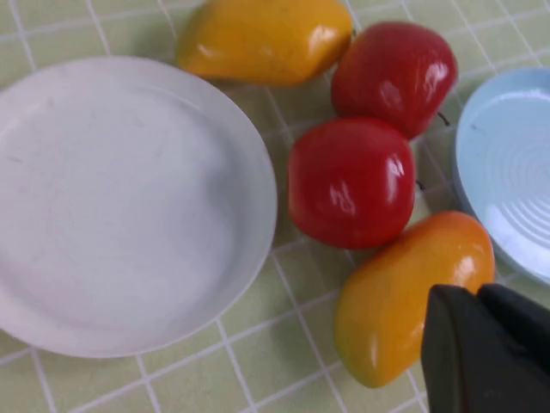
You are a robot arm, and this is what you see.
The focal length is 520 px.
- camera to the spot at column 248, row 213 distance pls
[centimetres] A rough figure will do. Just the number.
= 33
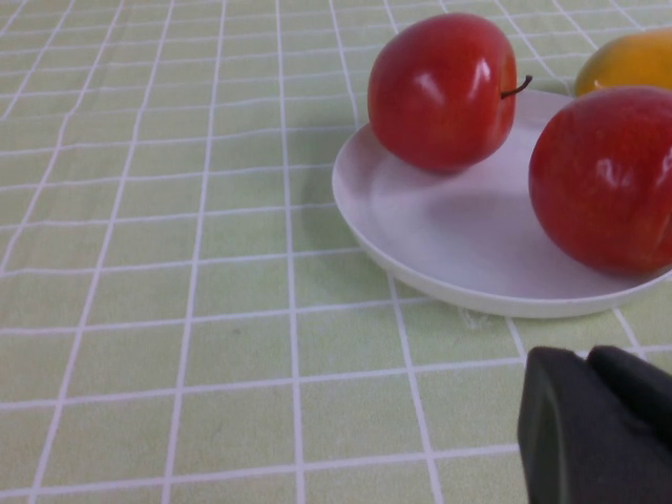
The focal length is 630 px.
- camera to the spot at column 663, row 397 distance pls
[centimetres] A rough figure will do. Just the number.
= 9
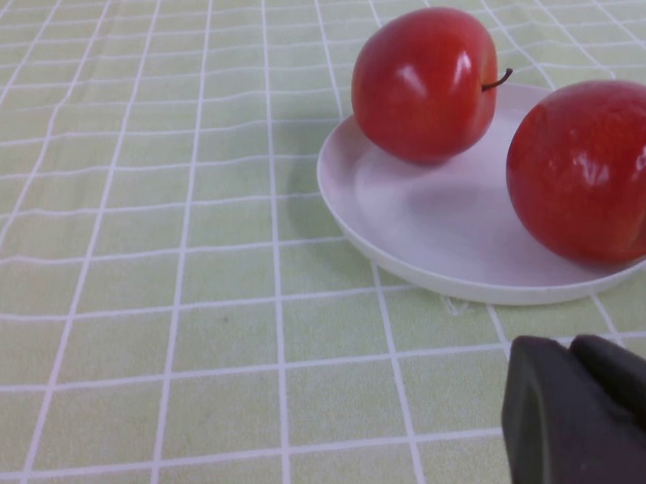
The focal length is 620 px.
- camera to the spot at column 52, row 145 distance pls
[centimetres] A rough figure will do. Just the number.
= 40
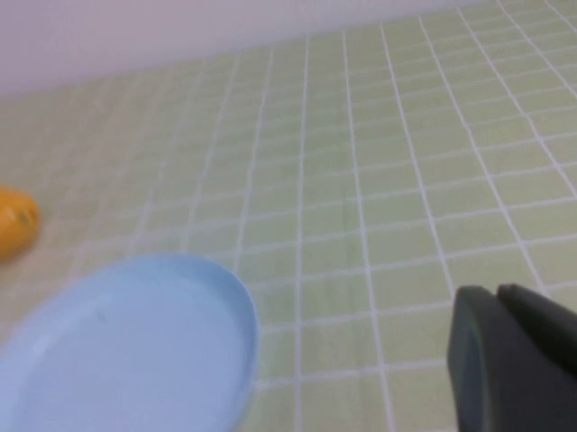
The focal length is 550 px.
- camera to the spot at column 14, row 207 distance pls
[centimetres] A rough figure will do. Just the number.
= 47
